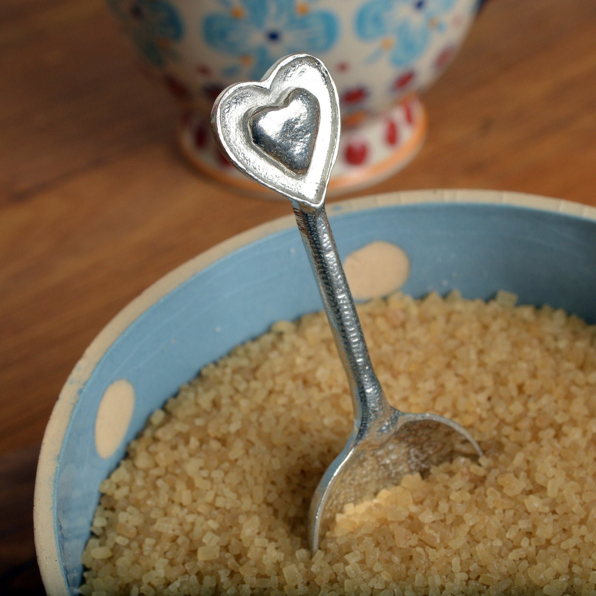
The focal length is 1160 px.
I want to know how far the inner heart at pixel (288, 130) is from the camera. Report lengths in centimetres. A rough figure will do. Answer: 19 cm
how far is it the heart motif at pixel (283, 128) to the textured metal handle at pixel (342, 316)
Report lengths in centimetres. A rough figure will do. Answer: 4 cm
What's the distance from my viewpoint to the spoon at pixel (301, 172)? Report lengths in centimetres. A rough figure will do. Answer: 19 cm
